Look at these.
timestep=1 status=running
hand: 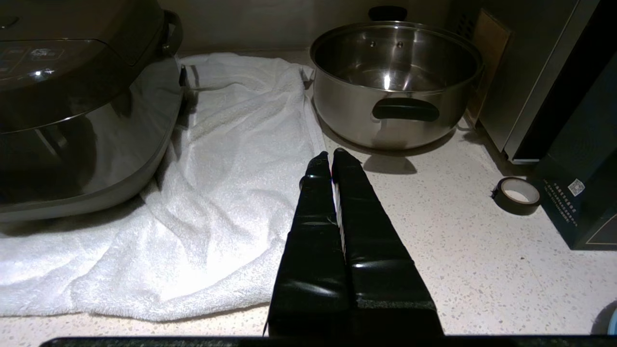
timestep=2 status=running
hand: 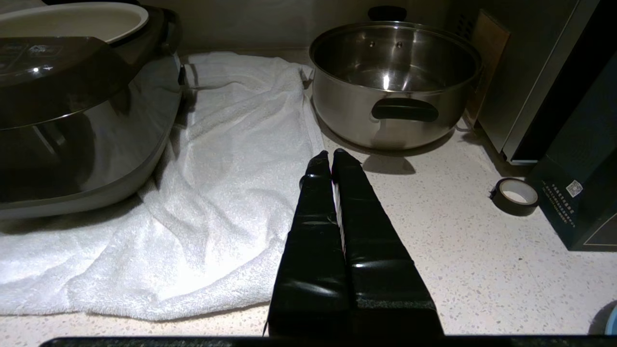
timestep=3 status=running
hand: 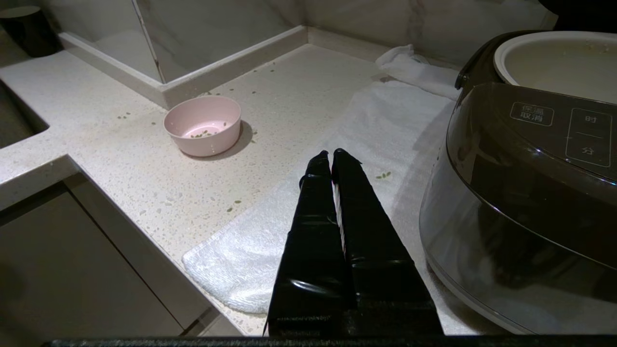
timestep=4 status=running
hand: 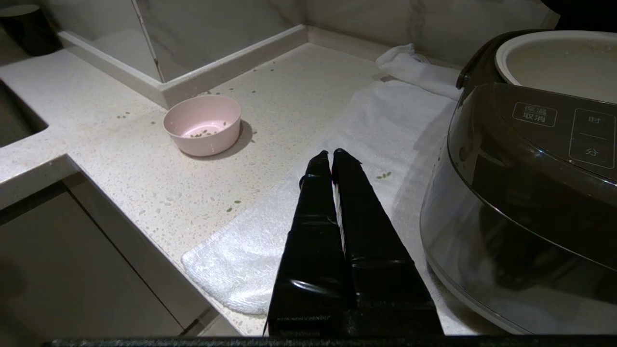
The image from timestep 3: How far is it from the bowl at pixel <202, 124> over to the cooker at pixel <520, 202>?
48.3 centimetres
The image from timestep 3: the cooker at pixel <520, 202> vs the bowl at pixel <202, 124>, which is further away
the bowl
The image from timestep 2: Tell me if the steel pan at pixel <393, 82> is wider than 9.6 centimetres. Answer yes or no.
yes
